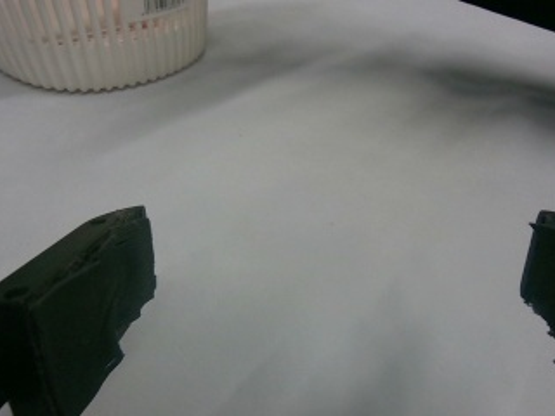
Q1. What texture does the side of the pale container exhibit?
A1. Vertical ribs or ridges.

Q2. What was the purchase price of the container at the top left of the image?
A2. The photo cannot show its price.

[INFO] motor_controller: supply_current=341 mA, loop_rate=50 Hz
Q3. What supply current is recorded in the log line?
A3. The recorded supply current is 341 mA.

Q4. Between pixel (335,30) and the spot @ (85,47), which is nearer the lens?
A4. spot @ (85,47)

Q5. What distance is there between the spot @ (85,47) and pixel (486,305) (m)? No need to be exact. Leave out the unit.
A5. 0.25

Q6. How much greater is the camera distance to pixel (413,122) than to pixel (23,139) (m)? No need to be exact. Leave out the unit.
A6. 0.06

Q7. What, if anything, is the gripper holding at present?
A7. The gripper is not holding anything.

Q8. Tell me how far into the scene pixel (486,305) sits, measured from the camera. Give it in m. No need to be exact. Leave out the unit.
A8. 0.16

